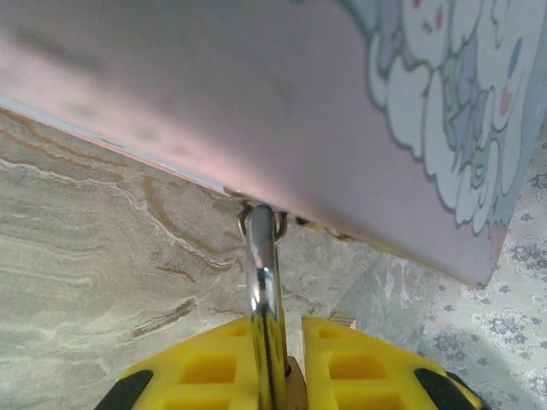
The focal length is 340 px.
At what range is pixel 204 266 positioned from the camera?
123mm

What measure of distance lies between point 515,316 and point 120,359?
0.58m

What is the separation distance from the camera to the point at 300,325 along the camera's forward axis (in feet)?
0.26

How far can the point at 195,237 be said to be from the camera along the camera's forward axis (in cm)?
11.6

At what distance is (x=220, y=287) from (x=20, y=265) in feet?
0.23

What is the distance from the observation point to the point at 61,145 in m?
0.08

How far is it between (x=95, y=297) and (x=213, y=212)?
0.04 metres

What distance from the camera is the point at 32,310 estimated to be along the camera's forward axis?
82mm

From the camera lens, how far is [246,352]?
0.07 metres

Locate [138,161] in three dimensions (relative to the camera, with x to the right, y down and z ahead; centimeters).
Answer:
(-3.9, -1.2, 9.4)

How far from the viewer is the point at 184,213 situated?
0.362 feet

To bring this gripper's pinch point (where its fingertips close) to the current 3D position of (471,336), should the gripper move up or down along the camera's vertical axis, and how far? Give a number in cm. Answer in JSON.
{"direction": "down", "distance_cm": 17.2}

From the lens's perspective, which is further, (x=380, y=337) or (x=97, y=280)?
(x=380, y=337)

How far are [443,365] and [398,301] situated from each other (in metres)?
0.29

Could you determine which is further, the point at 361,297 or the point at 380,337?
the point at 380,337

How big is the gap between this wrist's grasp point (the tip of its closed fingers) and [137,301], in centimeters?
4.7

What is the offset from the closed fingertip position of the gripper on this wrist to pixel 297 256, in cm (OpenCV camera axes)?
(0.9, -0.9, 7.8)

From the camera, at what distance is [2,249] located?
74 millimetres

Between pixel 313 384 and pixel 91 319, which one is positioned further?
pixel 91 319

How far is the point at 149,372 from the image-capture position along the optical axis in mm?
61

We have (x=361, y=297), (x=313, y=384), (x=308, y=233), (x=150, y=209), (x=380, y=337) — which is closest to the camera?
(x=313, y=384)

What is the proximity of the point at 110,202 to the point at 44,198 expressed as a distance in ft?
0.05

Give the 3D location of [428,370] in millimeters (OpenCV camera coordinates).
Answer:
(27, 30, 60)

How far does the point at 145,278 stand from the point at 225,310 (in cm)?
4.3

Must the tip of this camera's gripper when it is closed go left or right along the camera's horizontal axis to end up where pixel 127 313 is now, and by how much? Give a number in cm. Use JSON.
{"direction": "left", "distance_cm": 4.8}

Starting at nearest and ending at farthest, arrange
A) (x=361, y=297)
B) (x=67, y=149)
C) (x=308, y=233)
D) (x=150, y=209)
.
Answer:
(x=67, y=149), (x=150, y=209), (x=308, y=233), (x=361, y=297)

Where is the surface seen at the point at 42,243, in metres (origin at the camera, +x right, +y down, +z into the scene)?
(-0.057, 0.009, 0.080)
